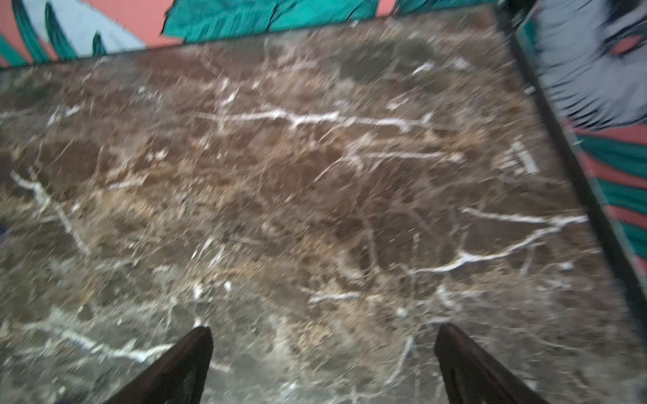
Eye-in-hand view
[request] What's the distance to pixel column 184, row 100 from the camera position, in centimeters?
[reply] About 29.8 centimeters
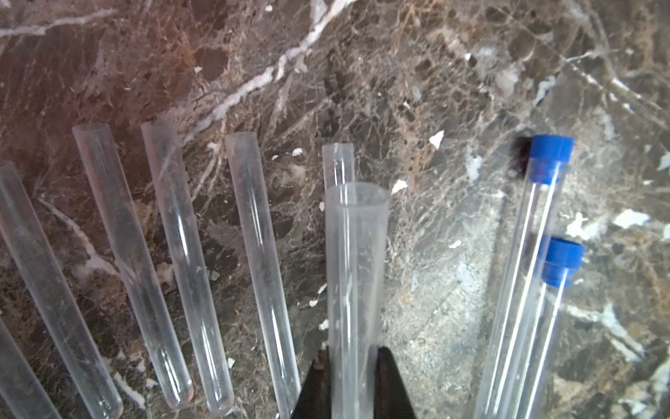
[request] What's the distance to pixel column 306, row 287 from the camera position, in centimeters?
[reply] About 15.8 centimeters
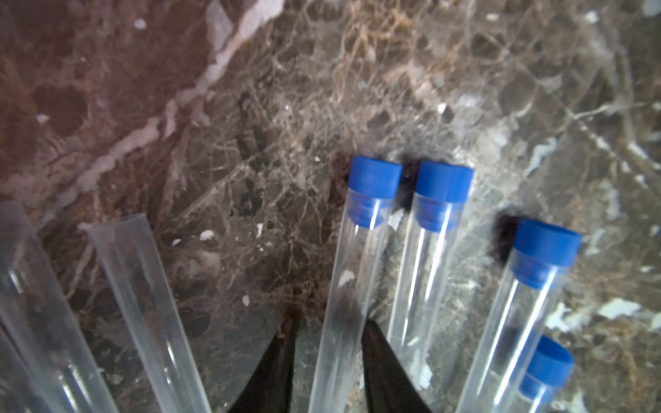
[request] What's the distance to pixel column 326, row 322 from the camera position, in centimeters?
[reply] About 9.5 centimeters
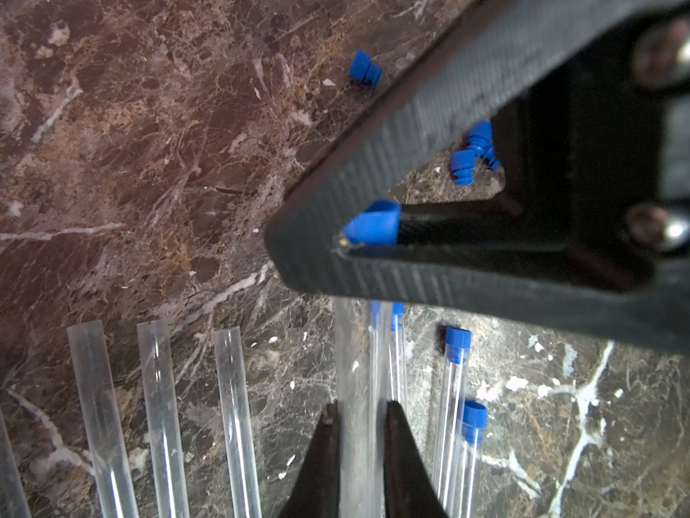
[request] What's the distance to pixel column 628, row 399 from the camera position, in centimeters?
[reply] About 19.9 centimeters
